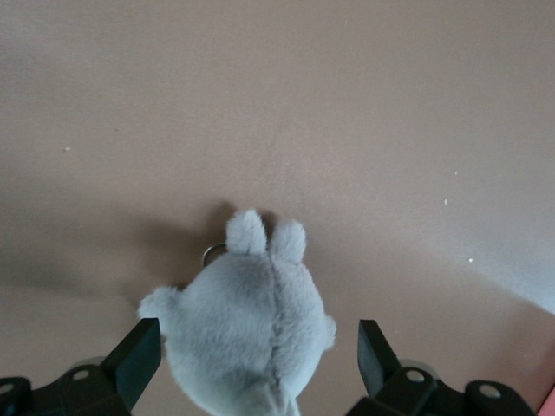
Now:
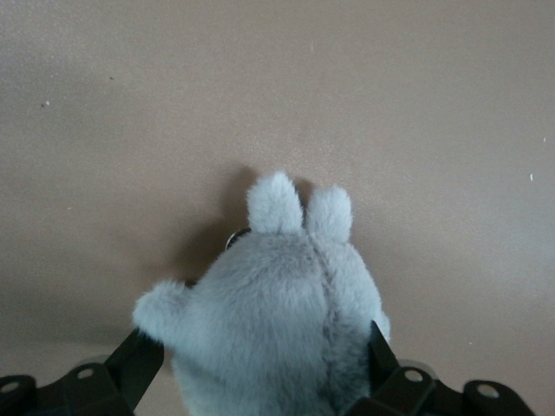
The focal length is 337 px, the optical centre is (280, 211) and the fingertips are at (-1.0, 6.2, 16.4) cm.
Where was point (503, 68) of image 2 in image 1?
[422, 119]
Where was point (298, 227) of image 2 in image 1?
[262, 250]
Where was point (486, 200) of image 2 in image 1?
[409, 219]
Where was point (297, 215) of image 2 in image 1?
[262, 241]
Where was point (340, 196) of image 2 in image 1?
[296, 228]
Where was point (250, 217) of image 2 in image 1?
[227, 241]
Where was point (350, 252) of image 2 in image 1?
[301, 270]
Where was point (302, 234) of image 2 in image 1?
[264, 255]
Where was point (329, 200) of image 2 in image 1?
[287, 231]
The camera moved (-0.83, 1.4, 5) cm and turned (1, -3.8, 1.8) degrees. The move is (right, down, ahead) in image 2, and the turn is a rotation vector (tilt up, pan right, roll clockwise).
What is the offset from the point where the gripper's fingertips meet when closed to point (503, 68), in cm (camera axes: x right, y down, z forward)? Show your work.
Same point in image 1: (422, 119)
Lens distortion: small
With the camera's turn undone = (422, 119) rotated by (-1, 3.8, -1.8) degrees = (445, 118)
Disparity in x = 445 - 503 = -58 px
Pixels from centre = 445 - 280 = 165 px
Depth = (focal length * move right - pixels from centre * move ahead) / disparity = (337 * (-0.83) - 165 * 5) / (-58) = (-279.71 - 825) / (-58) = -1104.71 / (-58) = 19.0 cm
Right of the camera ≈ 12.7 cm
Down from the camera ≈ -8.2 cm
From the fingertips = (right, down, depth) - fingertips = (12.7, -8.2, 19.0) - (-1.0, 6.2, 16.4) = (13.7, -14.4, 2.6) cm
If I closed now, would that point be between the fingertips? no
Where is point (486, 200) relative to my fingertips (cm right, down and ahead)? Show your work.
Same point in image 1: (409, 219)
Lens distortion: small
With the camera's turn undone = (409, 219) rotated by (-1, 3.8, -1.8) degrees = (436, 221)
Disparity in x = 436 - 486 = -50 px
Pixels from centre = 436 - 280 = 156 px
Depth = (focal length * move right - pixels from centre * move ahead) / disparity = (337 * (-0.83) - 156 * 5) / (-50) = (-279.71 - 780) / (-50) = -1059.71 / (-50) = 21.2 cm
Right of the camera = (x - centre x) * depth / focal length = (486 - 280) * 21.2 / 337 = 13.0 cm
Down from the camera = (y - centre y) * depth / focal length = (200 - 211) * 21.2 / 337 = -0.7 cm
From the fingertips = (right, down, depth) - fingertips = (13.0, -0.7, 21.2) - (-1.0, 6.2, 16.4) = (14.0, -6.9, 4.8) cm
If I closed now, would that point be between the fingertips? no
